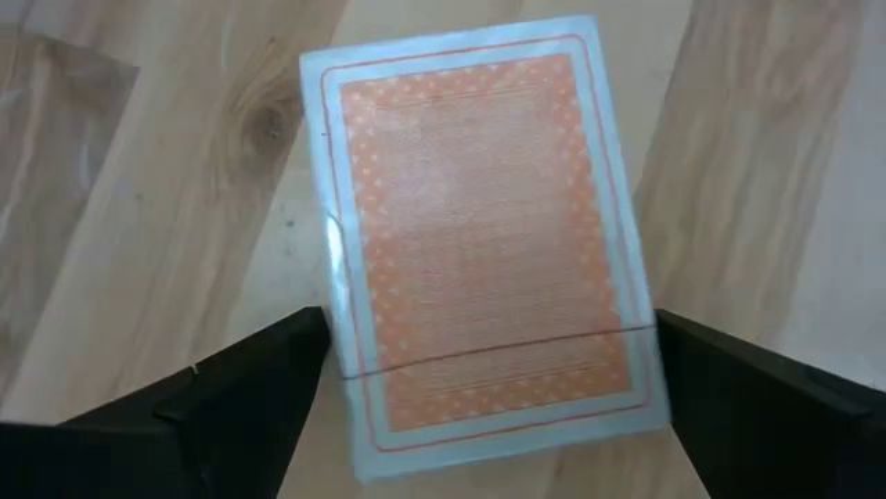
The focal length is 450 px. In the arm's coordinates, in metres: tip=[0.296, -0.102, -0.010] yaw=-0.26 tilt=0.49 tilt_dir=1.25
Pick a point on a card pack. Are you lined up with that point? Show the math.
Card pack: at (483, 221)
Going straight down, the gripper lands at: (487, 331)
Error right in the picture ≈ -0.003 m
Error up in the picture ≈ 0.024 m
Picture right, in the arm's axes = (cos(yaw), sin(yaw)) = (cos(-0.26), sin(-0.26)) = (0.966, -0.257)
Picture up, in the arm's axes = (-sin(yaw), cos(yaw)) = (0.257, 0.966)
Move = error right · picture right + error up · picture up = -0.003 · (0.966, -0.257) + 0.024 · (0.257, 0.966) = (0.003, 0.024) m
Target = tip + move = (0.296, -0.102) + (0.003, 0.024) = (0.299, -0.078) m
Length of the move = √(0.003² + 0.024²) = 0.024 m
Lined up (within 0.02 m)? 0.024 ≥ 0.02, so no
